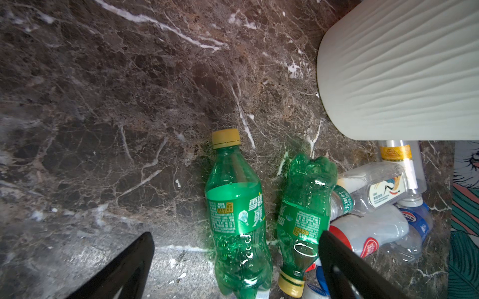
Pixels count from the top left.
How far is it, along the gripper's heading, from the fingertips to the yellow label at column 398, row 153? Measure in centimetres. 22.0 centimeters.
My fingers vs the green bottle at column 243, row 265: how far apart, left to right? Measure in centimetres. Right: 1.0 centimeters.
Ignoring left-right and up-down, how far ahead of the fingers along the gripper's pointing direction is the blue label at column 416, row 221? Measure in centimetres. 15.9 centimeters.
How far does the yellow label at column 398, row 153 sit to either side of the jaws? Measure in centimetres. Right: 32.2 centimeters.
